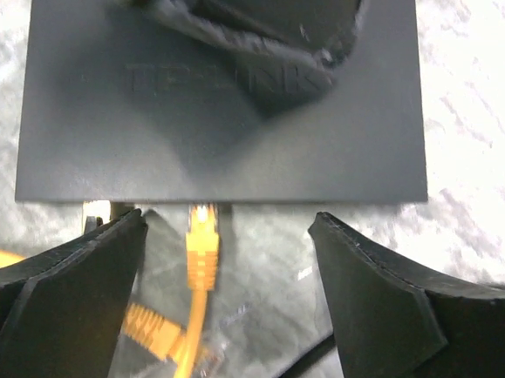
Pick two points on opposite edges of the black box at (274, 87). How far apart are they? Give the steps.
Physical size ≈ 15.6 cm
Edge pixels: (25, 87), (419, 87)
Size in the image = 419 − 25 = 394 px
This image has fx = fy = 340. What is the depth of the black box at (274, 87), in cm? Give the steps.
Distance from the camera = focal length × physical size ÷ size in the image = 340 × 15.6 ÷ 394 = 13.5 cm
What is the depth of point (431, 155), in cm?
15.6
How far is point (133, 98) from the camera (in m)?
0.135
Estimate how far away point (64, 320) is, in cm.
8.5
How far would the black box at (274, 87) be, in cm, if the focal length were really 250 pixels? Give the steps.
Distance from the camera = focal length × physical size ÷ size in the image = 250 × 15.6 ÷ 394 = 9.9 cm
